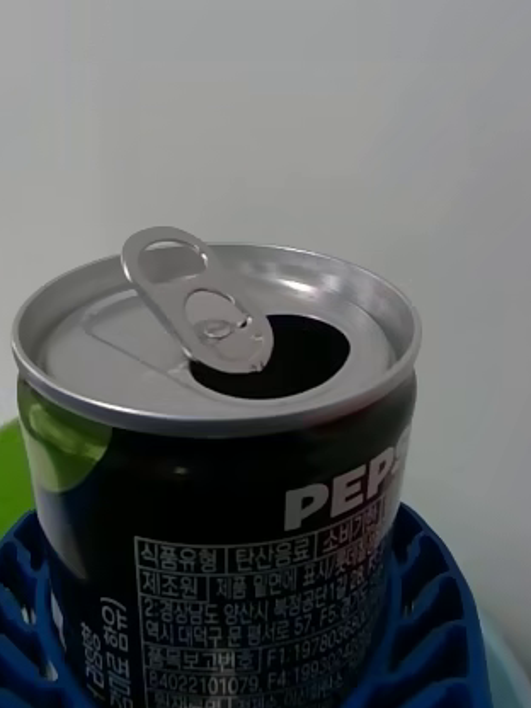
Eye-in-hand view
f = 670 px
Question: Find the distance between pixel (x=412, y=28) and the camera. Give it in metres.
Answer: Roughly 0.221 metres.

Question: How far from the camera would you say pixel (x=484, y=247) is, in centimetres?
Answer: It's about 24.1 centimetres away.

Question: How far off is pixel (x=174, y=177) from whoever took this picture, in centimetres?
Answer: Approximately 34.3 centimetres.

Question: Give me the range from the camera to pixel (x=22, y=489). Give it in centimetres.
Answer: 40.2 centimetres from the camera.

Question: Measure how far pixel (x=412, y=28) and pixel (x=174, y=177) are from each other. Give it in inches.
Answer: They're about 6.2 inches apart.

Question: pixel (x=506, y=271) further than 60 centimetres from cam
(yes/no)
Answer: No

